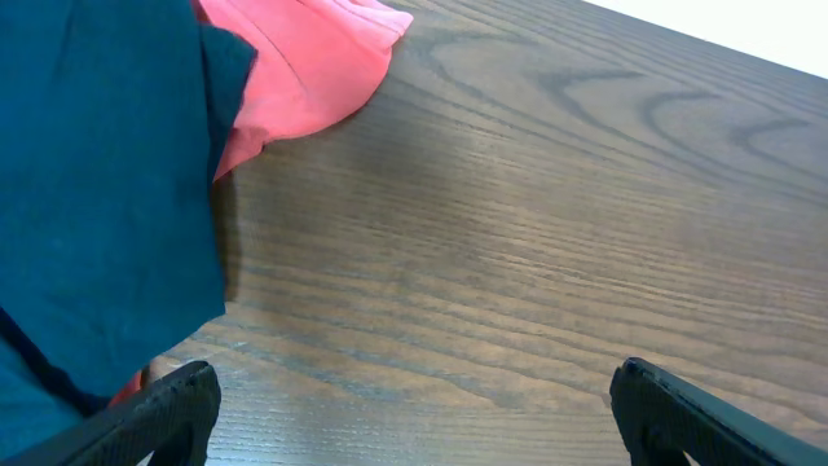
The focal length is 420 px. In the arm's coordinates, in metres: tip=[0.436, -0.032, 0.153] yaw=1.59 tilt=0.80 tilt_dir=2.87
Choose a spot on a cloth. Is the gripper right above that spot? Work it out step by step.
Cloth: pixel (124, 75)
Going straight down, the gripper lands at: (337, 371)
Offset right in the picture ~ -0.123 m
Offset up in the picture ~ 0.144 m
Picture right, in the arm's axes = (cos(yaw), sin(yaw)) = (cos(1.59), sin(1.59)) = (-0.019, 1.000)
Picture up, in the arm's axes = (-sin(yaw), cos(yaw)) = (-1.000, -0.019)
Move = offset right * picture right + offset up * picture up = -0.123 * (-0.019, 1.000) + 0.144 * (-1.000, -0.019) = (-0.142, -0.126) m
Goal = tip + move = (0.436, -0.032) + (-0.142, -0.126) = (0.294, -0.158) m
Length of the move = sqrt((-0.142)**2 + (-0.126)**2) = 0.190 m
Lined up (within 0.02 m)? 0.190 >= 0.02, so no
